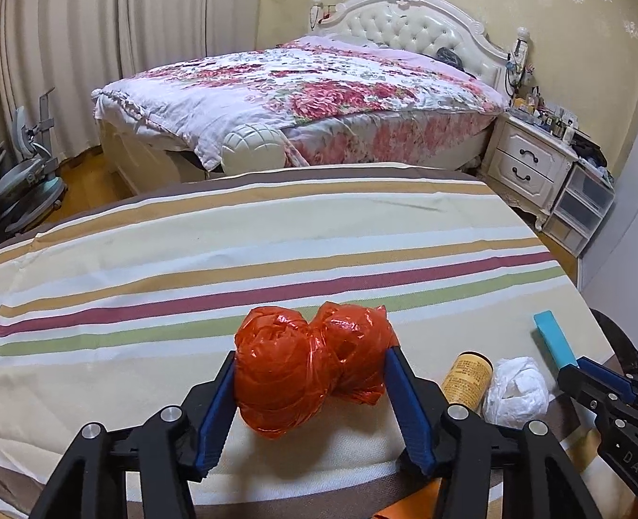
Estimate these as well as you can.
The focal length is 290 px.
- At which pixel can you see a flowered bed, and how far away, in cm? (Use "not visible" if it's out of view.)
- (309, 92), 55 centimeters
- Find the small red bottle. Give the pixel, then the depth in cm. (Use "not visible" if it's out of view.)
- not visible
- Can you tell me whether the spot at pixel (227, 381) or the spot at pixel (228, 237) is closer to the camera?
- The spot at pixel (227, 381)
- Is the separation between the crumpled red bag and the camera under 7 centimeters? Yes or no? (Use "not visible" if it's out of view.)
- No
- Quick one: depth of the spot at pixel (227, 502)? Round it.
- 9 centimeters
